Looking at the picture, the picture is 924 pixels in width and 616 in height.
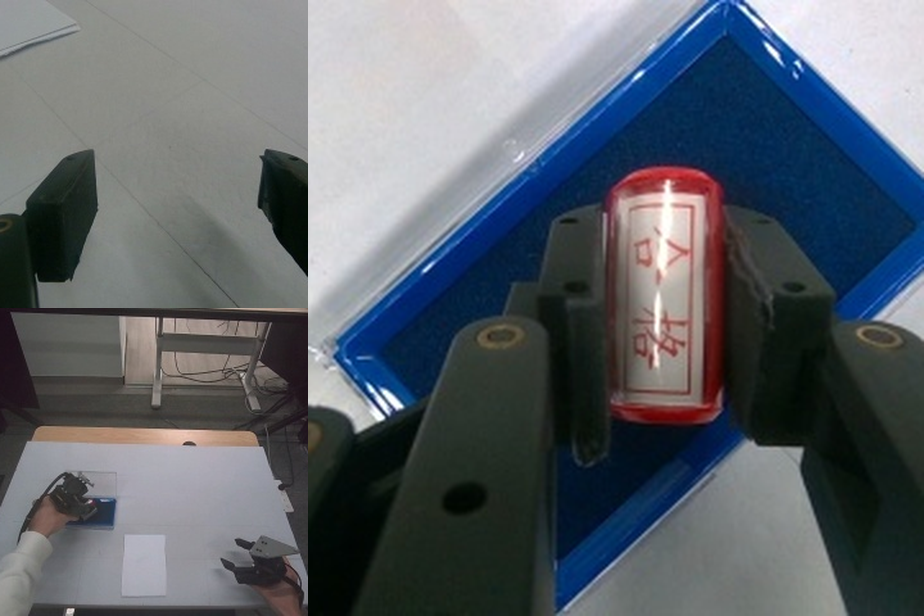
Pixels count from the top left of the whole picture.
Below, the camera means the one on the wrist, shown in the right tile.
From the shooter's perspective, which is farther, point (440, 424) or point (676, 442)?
point (676, 442)

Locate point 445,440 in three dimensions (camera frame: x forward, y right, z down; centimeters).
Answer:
(6.1, -1.9, 1.4)

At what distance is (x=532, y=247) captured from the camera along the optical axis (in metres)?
0.135

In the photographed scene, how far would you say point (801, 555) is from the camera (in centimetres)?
13.9

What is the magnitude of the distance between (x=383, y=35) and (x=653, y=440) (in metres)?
0.133

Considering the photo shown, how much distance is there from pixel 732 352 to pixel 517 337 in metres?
0.040

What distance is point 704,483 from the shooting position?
130 millimetres

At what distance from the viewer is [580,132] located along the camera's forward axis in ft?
0.432

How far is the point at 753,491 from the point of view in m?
0.141

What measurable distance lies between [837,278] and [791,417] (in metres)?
0.053

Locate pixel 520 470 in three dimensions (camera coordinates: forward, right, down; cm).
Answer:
(5.7, -1.0, 1.7)

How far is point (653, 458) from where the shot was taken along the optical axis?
129 millimetres

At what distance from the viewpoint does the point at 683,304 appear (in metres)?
0.102

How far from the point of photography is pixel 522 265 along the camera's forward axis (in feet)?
0.441

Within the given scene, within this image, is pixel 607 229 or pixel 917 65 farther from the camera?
pixel 917 65

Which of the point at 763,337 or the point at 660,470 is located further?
the point at 660,470

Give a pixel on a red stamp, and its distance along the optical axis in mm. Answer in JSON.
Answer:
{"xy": [663, 293], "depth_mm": 102}

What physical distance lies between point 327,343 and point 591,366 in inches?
3.14
